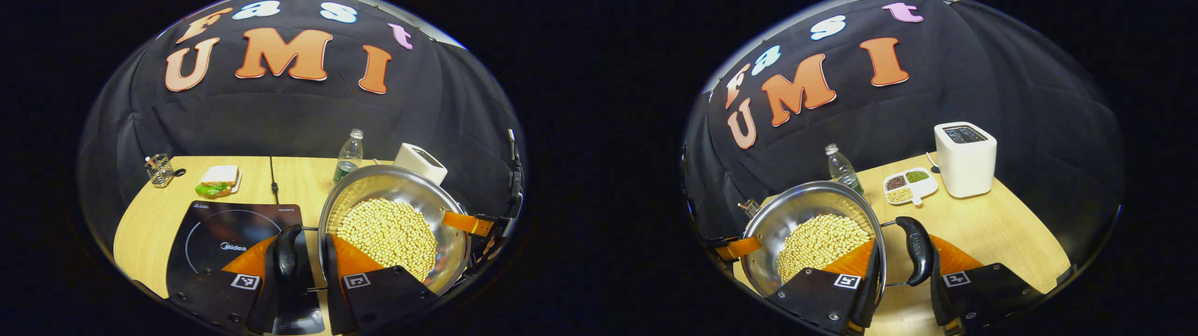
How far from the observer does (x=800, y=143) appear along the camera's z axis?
57.8cm

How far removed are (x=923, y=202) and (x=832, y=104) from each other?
0.555 metres

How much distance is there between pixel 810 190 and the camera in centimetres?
20.0

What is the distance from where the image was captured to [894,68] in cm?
48.8

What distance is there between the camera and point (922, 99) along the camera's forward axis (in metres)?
0.587

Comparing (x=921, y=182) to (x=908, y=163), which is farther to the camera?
(x=908, y=163)

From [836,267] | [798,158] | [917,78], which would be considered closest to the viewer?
[836,267]

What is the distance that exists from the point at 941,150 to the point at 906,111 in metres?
0.339

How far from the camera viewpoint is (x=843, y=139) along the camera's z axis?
24.47 inches

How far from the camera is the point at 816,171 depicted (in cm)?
67.5

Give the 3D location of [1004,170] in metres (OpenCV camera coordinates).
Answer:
(0.574, -0.008, 0.672)

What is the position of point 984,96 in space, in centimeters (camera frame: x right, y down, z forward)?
(43.4, -43.4, 57.2)

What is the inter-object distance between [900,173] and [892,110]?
319 millimetres

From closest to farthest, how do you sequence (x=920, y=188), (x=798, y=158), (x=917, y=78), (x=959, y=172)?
1. (x=959, y=172)
2. (x=920, y=188)
3. (x=917, y=78)
4. (x=798, y=158)

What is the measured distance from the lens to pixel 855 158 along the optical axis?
683 mm

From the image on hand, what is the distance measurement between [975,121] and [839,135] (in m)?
0.669

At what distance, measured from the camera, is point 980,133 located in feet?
1.071

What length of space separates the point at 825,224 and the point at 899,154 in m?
0.557

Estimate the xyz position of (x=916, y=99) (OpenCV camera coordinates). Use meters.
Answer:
(0.077, -0.358, 0.585)

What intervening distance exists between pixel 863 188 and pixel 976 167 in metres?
0.364

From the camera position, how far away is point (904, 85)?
53.8cm

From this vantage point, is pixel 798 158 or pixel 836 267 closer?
pixel 836 267

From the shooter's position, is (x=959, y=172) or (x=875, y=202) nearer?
(x=959, y=172)
